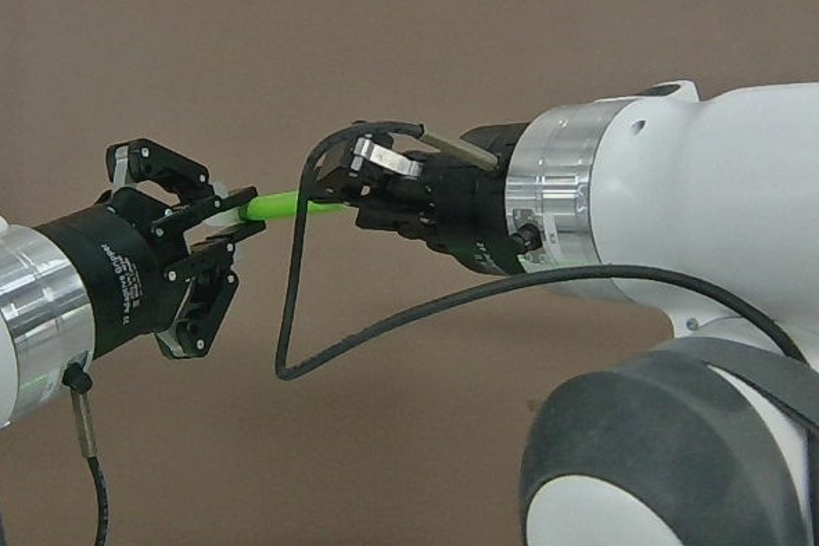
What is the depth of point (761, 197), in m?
0.328
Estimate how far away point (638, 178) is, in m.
0.372
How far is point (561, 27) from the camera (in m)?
0.898
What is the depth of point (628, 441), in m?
0.294
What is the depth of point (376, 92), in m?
0.891
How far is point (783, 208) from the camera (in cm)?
32.2
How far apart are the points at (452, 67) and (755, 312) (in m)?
0.564
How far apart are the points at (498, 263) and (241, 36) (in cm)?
50.3
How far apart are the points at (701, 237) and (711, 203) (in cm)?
1.4
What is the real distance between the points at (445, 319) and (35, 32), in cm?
46.7
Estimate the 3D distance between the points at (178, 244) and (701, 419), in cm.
33.9
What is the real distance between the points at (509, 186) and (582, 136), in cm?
4.3
